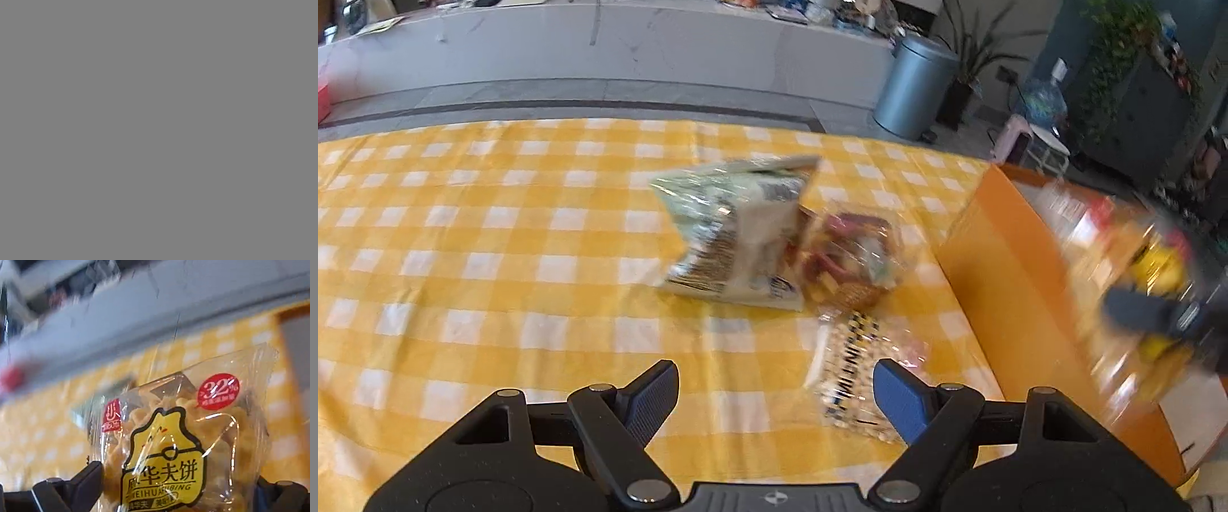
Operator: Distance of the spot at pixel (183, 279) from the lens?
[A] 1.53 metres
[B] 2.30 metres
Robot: A
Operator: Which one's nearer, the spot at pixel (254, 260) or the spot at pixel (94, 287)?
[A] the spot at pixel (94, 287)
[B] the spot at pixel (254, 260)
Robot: B
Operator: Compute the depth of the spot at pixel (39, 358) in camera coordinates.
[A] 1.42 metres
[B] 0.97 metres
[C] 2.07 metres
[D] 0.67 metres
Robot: C
